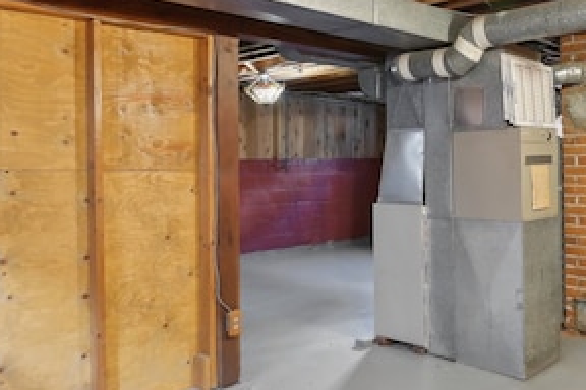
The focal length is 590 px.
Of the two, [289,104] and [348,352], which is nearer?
[348,352]

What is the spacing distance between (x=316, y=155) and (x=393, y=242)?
4.97 m

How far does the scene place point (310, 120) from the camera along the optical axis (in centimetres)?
868

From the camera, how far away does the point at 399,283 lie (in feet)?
12.7

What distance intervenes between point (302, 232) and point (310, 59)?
16.2 ft

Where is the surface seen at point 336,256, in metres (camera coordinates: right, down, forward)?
(0.63, 0.81, 7.92)

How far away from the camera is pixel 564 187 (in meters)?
3.83

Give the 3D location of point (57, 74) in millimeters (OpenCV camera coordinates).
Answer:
(-1026, -554, 2864)

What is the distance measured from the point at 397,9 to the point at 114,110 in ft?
4.91

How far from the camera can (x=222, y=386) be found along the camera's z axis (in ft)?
11.0

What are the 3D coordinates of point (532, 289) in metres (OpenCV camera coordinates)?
(1.37, 0.54, 3.21)

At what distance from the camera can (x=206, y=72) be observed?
10.6ft

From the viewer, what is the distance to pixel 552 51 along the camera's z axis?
419 centimetres

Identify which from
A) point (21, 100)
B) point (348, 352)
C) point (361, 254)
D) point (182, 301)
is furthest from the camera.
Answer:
point (361, 254)

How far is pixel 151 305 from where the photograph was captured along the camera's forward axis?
3195 mm

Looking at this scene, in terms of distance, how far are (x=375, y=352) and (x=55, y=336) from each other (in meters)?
1.89

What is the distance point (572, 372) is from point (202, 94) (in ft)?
8.50

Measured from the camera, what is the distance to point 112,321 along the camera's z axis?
121 inches

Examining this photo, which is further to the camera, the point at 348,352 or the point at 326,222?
the point at 326,222

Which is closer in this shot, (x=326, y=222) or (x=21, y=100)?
(x=21, y=100)

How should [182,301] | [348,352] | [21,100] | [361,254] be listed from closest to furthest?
[21,100], [182,301], [348,352], [361,254]

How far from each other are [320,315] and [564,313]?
193cm

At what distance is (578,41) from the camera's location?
3682 millimetres
